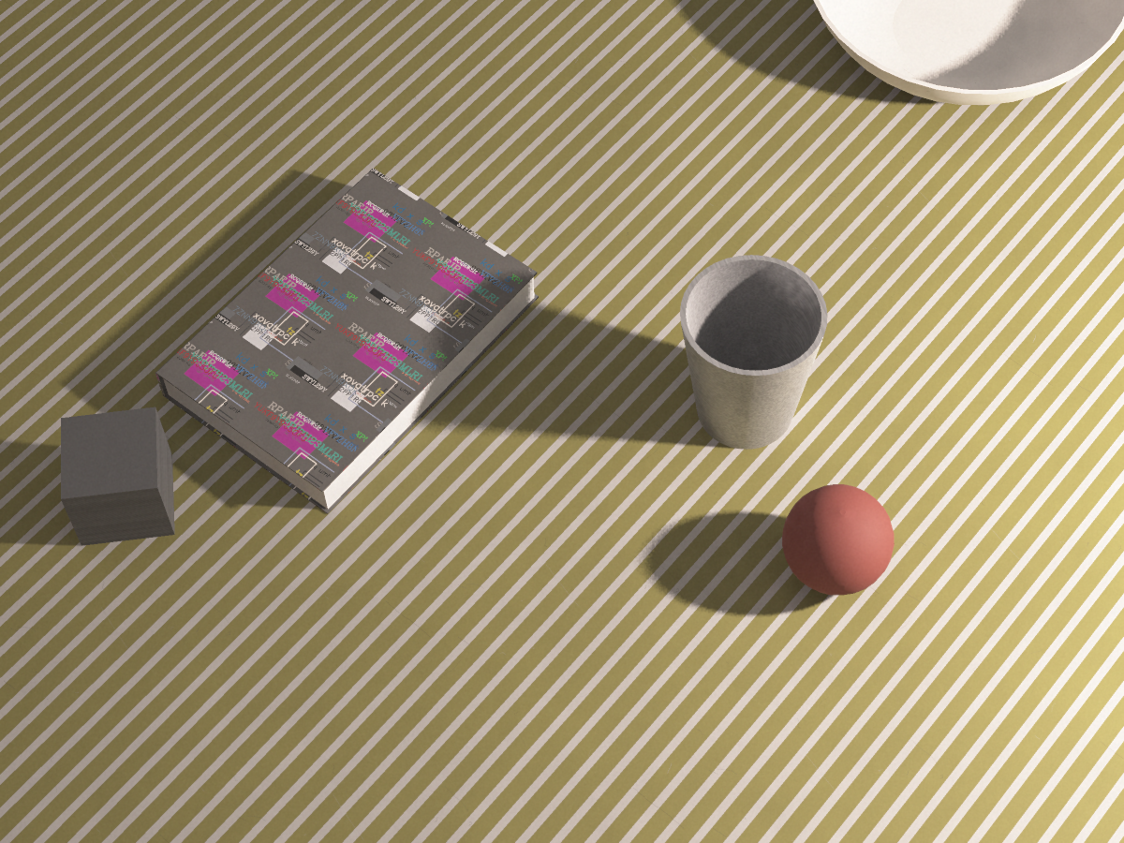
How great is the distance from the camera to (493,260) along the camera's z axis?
3.915ft

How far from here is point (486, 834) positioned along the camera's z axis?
1.039m

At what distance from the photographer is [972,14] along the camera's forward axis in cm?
130.9

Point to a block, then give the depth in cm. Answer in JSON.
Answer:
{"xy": [117, 476], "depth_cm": 109.5}

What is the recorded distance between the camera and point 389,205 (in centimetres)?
121.6

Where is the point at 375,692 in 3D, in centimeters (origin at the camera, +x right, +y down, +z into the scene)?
(-9.5, 13.7, 108.1)

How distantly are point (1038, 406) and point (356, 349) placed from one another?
1.223ft

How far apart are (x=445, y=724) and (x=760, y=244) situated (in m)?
0.343

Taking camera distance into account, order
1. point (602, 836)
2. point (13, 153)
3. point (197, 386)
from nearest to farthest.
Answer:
point (602, 836)
point (197, 386)
point (13, 153)

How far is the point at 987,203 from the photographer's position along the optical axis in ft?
4.057

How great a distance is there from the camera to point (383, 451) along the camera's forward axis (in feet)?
3.790

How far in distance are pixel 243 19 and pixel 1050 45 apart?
496mm

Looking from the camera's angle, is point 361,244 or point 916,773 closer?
point 916,773

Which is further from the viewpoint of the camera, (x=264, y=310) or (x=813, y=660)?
(x=264, y=310)

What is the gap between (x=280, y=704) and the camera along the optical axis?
3.538 ft

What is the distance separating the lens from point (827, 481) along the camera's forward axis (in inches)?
44.88

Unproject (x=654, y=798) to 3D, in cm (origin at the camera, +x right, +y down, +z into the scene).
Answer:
(4.5, 18.5, 104.7)

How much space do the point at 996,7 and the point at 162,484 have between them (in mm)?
591

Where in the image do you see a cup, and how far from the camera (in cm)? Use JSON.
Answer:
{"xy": [754, 335], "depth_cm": 115.3}
